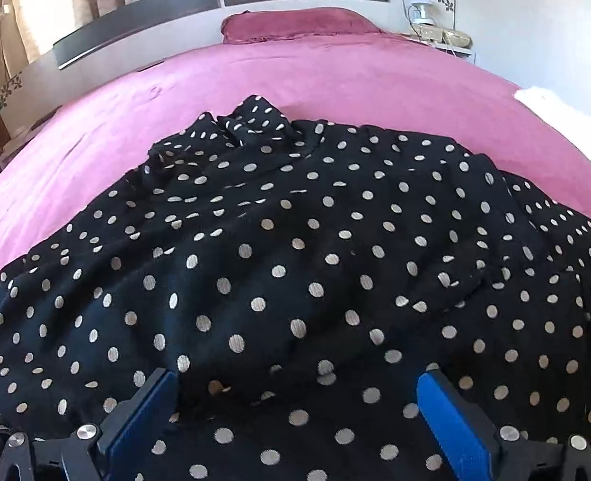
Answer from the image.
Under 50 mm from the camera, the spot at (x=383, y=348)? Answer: no
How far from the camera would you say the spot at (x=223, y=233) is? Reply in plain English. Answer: Relative to the camera, the spot at (x=223, y=233) sits at a depth of 160 mm.
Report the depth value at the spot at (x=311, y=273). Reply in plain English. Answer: Measured from the camera, the spot at (x=311, y=273) is 146 mm away.
